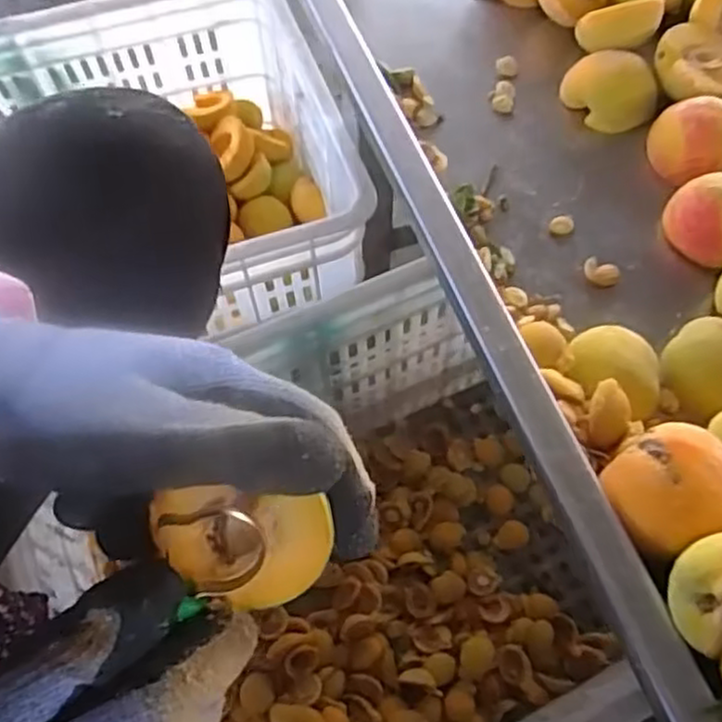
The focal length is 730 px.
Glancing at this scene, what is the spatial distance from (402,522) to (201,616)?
520 mm

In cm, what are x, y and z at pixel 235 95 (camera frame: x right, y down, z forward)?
(-15.3, -32.7, 91.1)

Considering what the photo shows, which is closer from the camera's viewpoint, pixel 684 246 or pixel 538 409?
pixel 538 409

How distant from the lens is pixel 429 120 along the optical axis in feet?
1.643

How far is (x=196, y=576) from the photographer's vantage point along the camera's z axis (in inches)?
9.83

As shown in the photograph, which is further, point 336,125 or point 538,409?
point 336,125

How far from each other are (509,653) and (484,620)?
0.037m

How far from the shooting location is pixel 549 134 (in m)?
0.490

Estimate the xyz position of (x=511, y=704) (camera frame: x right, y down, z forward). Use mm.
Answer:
(137, 314, 656)

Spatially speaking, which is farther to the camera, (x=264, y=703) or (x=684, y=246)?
(x=264, y=703)

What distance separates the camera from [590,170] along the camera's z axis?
1.568 ft

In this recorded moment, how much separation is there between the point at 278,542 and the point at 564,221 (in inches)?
11.62

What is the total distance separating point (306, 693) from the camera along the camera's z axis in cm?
61.6

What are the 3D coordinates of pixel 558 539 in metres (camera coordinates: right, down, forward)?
(0.206, 0.187, 0.752)

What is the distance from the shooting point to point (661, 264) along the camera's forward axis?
44.1cm

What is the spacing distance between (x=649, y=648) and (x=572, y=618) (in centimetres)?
45.4

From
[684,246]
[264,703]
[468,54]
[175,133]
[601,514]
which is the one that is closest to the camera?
[601,514]

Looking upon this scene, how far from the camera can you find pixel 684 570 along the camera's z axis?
292 millimetres

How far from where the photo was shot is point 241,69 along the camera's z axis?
0.890 meters

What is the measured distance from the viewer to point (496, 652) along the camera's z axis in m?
0.670

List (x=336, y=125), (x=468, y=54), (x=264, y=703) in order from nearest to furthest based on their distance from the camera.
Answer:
(x=468, y=54), (x=264, y=703), (x=336, y=125)

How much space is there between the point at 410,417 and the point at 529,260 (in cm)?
41.7

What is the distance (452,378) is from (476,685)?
31.4cm
